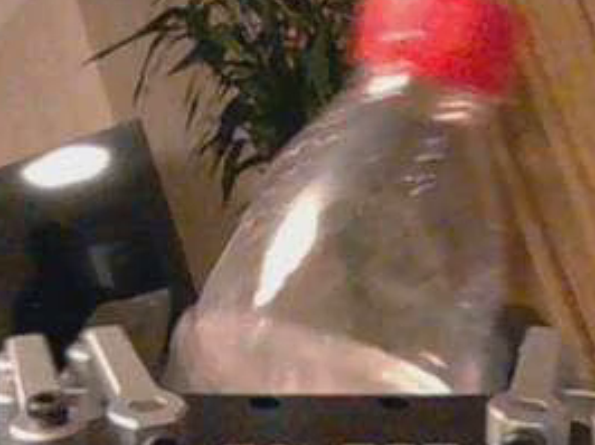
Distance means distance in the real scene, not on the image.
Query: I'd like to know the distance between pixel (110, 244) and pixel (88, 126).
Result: About 0.59 m, straight-line.
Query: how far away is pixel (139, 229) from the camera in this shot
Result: Roughly 2.48 m.
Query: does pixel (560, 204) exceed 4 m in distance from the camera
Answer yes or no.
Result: no
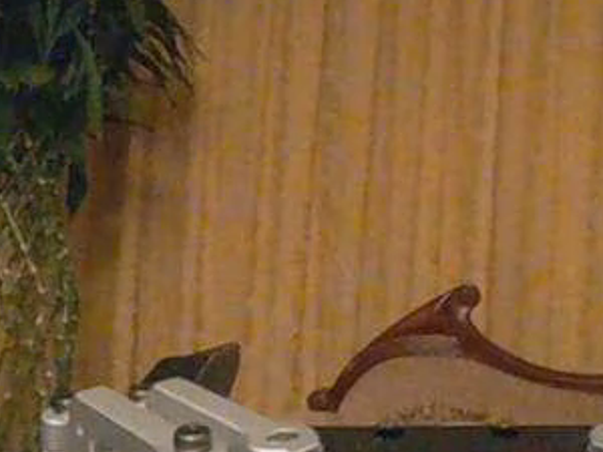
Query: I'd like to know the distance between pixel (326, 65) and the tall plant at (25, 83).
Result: About 0.93 m, straight-line.
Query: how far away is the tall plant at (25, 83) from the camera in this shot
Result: Roughly 1.74 m.
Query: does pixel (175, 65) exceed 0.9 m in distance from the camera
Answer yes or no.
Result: yes
